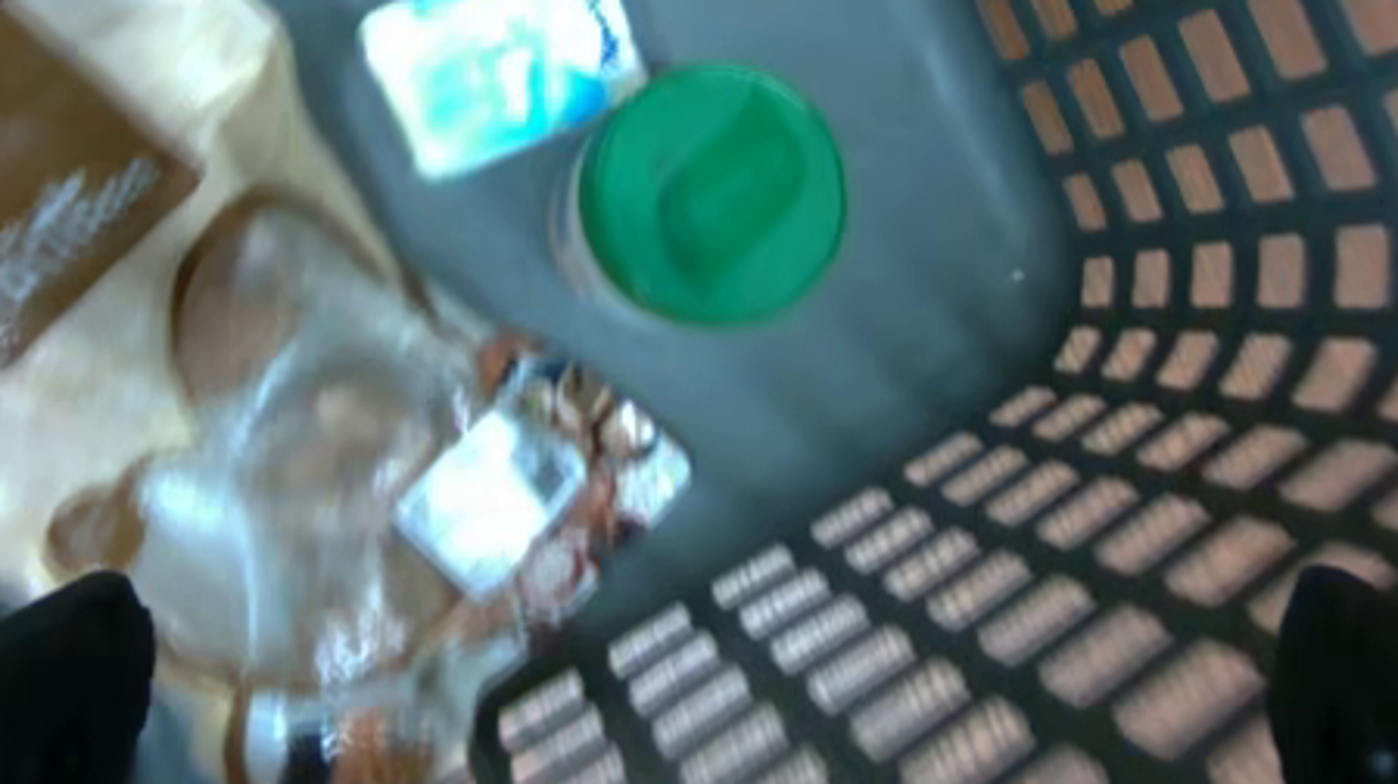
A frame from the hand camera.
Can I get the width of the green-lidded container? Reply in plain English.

Somewhere near 6.7 cm.

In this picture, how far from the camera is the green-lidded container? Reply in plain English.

The green-lidded container sits about 24.7 cm away.

